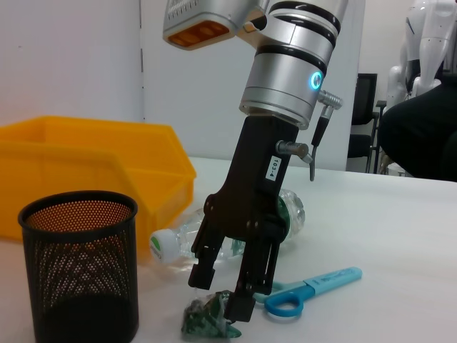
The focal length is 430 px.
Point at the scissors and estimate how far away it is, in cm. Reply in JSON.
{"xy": [295, 293], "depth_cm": 39.4}
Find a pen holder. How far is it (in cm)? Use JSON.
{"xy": [78, 234], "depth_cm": 28.7}
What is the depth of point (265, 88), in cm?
31.6
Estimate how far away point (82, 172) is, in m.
0.436
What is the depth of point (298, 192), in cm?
67.6
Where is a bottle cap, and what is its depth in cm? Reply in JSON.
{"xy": [164, 246], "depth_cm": 41.5}
